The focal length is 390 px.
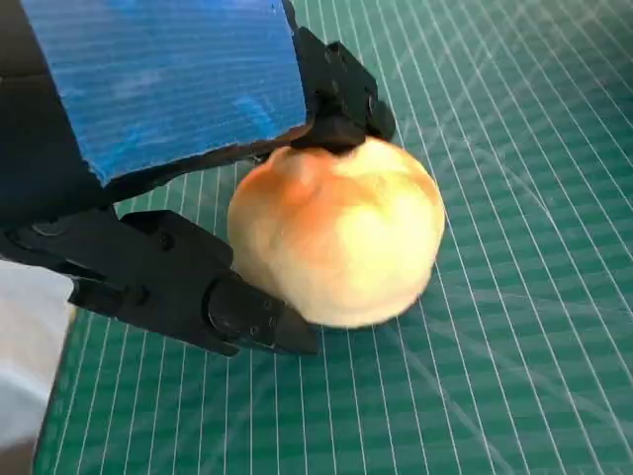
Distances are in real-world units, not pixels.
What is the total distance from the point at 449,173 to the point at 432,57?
0.285 feet

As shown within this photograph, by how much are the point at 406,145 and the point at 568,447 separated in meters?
0.138

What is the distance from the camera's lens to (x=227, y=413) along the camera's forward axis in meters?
0.146

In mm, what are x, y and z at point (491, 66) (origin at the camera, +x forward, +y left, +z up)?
(211, -96, 95)

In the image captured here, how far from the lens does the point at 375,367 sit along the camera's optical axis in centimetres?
14.4

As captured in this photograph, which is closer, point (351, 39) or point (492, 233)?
point (492, 233)

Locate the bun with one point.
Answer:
(335, 233)

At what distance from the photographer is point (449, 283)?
154 mm

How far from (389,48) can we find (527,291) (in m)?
0.167

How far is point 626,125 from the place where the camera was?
174mm

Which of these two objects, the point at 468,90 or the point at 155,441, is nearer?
the point at 155,441

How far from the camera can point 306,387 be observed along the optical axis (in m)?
0.145

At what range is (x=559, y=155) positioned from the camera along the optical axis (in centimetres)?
17.4

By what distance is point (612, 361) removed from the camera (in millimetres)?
129

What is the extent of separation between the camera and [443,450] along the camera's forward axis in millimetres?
126

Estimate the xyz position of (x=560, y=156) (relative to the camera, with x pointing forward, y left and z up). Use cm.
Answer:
(17.3, -11.0, 3.7)

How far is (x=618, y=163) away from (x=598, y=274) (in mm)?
56
